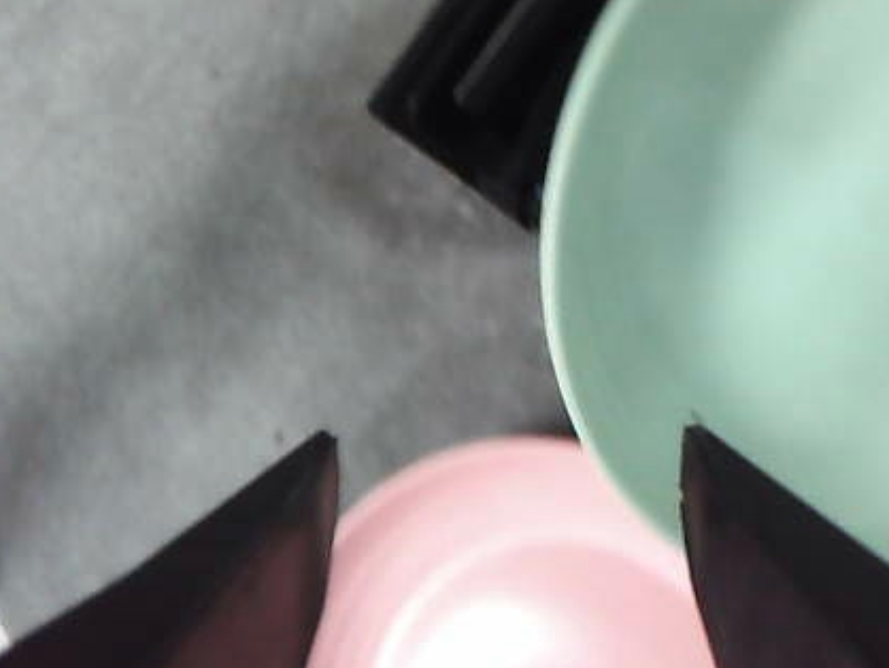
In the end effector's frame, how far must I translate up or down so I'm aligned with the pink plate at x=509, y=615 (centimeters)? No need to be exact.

Move 17 centimeters down.

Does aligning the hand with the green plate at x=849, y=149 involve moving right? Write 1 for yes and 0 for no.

1

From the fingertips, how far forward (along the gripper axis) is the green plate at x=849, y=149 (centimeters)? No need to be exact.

The green plate at x=849, y=149: 14 centimeters.

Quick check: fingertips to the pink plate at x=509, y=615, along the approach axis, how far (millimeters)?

Approx. 160 millimeters.

